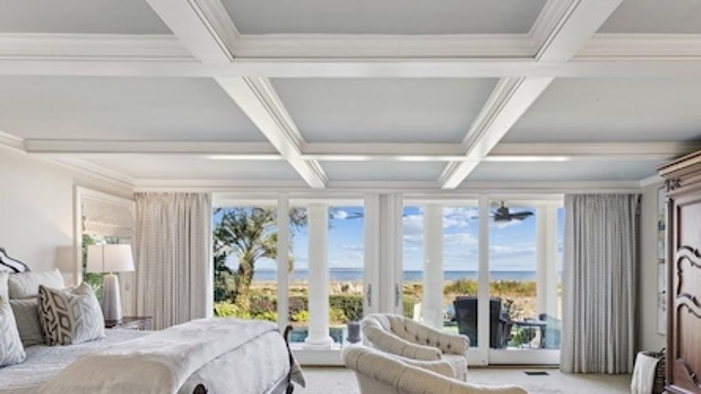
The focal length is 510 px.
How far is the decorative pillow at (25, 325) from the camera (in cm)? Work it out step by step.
Opposite edges: (22, 298), (31, 346)
True size ≈ 35.7 cm
Size in pixels = √((31 - 22)² + (346 - 298)²) = 49 px
Depth = focal length × true size / size in pixels = 510 × 35.7 / 49 = 371.6 cm
